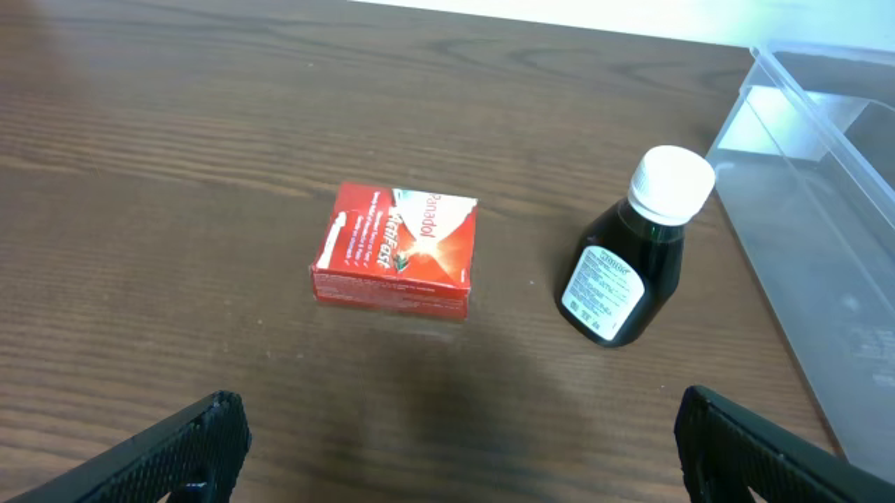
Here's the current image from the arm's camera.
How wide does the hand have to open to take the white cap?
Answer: approximately 1.2 inches
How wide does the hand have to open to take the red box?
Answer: approximately 3.1 inches
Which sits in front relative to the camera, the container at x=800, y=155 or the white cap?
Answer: the white cap
